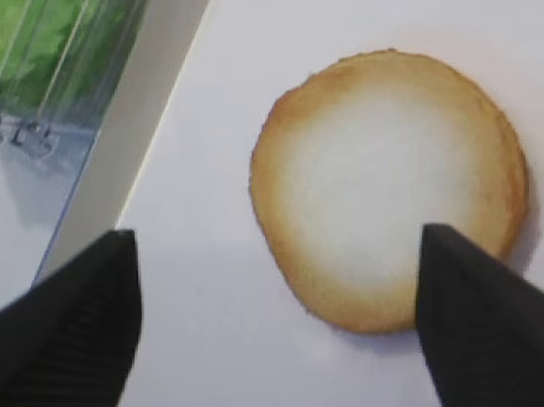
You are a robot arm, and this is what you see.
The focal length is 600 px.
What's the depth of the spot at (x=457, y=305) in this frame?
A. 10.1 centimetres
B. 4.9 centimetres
A
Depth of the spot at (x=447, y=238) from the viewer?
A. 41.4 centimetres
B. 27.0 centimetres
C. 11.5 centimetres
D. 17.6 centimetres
C
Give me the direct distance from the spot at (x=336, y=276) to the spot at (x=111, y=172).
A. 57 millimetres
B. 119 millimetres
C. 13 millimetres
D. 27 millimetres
B
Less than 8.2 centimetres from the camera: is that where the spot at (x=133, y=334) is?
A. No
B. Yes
A
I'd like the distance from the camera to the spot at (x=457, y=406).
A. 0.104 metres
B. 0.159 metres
A
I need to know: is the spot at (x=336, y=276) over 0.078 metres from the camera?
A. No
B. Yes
B
